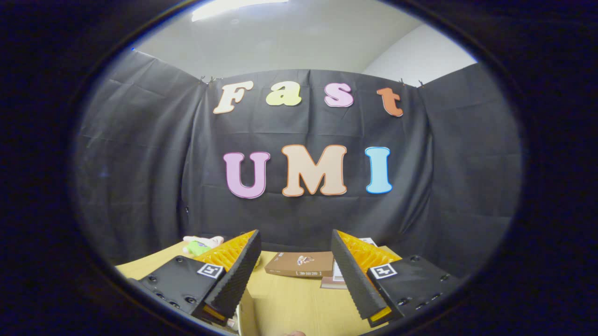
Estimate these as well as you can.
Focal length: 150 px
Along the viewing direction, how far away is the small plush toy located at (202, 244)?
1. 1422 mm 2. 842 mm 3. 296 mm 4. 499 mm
4.
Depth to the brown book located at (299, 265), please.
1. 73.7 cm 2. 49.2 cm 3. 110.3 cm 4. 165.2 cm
2.
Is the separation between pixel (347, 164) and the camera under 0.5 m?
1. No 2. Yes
1.
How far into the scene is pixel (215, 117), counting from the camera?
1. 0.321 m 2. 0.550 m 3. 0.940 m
3.
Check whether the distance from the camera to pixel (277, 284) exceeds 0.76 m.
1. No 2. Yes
1.
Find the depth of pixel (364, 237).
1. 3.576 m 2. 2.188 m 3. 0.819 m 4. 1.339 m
3.
